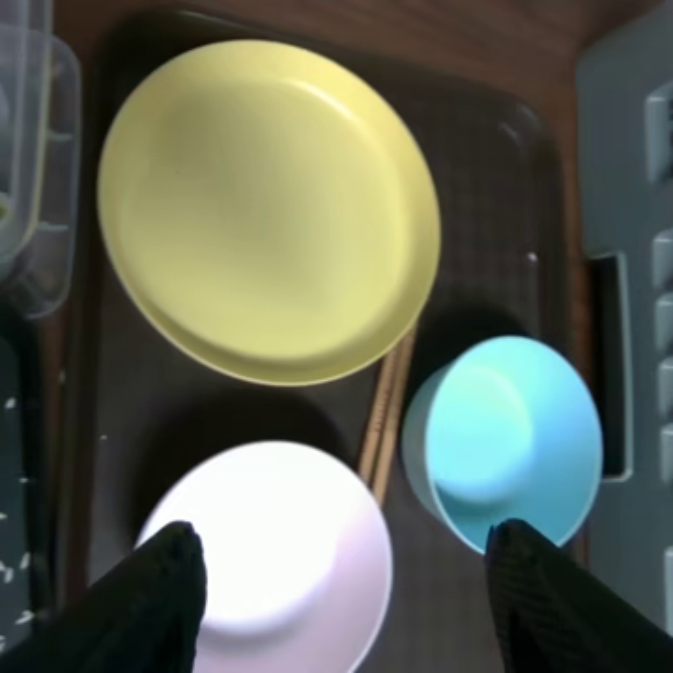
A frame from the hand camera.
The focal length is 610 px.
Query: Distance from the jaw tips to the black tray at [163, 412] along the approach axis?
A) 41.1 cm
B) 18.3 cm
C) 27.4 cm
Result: B)
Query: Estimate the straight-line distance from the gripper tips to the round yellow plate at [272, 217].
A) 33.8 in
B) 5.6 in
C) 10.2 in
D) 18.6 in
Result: C)
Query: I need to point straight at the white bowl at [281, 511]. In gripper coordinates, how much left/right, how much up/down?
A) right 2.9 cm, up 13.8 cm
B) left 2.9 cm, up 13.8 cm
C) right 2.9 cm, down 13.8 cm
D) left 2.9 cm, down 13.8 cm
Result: D)
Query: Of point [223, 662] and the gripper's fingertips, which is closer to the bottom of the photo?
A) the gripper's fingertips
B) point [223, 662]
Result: B)
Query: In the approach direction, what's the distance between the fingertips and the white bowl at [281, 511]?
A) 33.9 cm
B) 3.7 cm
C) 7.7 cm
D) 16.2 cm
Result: D)
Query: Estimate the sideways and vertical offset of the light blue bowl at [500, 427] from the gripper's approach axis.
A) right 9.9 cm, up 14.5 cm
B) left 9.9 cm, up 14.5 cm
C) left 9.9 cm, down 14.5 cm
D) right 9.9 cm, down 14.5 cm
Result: D)
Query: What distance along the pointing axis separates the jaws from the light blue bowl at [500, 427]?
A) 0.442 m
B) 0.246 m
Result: B)
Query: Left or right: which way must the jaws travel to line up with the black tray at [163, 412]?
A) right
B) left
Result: B)
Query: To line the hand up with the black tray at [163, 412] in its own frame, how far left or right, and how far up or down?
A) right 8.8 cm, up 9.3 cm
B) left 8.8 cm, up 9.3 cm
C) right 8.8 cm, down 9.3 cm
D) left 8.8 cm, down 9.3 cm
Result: D)
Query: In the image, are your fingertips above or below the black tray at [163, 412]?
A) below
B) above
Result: A)
